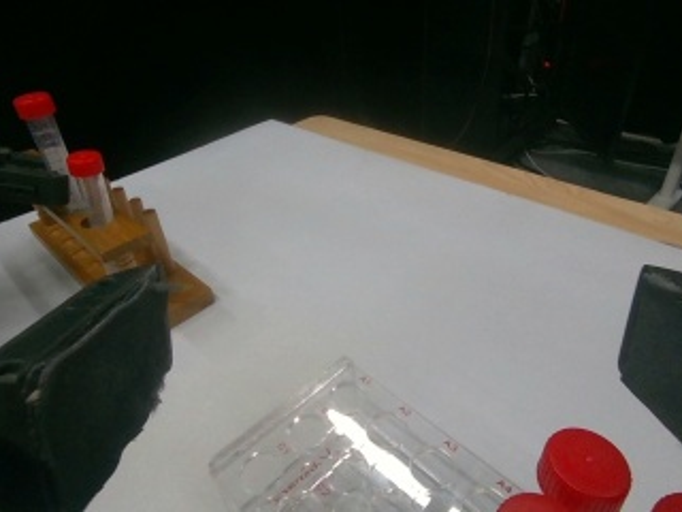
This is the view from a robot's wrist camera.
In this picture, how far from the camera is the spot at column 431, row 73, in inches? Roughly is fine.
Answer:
The camera is 61 in from the spot at column 431, row 73.
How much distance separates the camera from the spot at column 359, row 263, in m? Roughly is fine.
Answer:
Depth: 0.41 m.
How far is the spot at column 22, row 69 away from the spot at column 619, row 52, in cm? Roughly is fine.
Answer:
approx 168 cm
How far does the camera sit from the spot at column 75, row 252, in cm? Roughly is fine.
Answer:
42 cm from the camera.
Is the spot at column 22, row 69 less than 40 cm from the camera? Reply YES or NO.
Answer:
NO
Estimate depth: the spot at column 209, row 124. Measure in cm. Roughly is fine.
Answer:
Roughly 134 cm.
